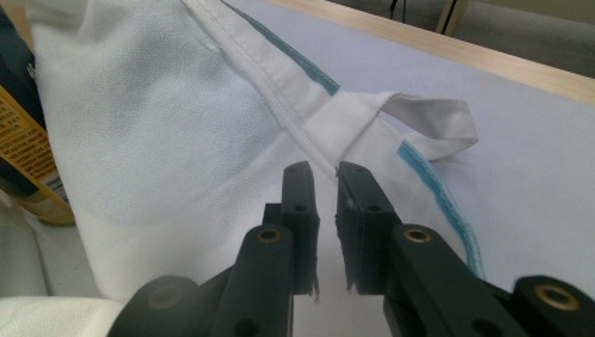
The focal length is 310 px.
Where along the depth axis is the teal stitching at pixel (435, 183), counting from the camera? No need to be exact.
Answer:
9 cm
How far is the surface at (173, 44) from where the picture was taken? No need to be exact.
Answer:
13 cm
Estimate how far the surface at (103, 101) lies from the teal stitching at pixel (435, 183) in the physical scene. No need to be exact.
Answer:
14 cm
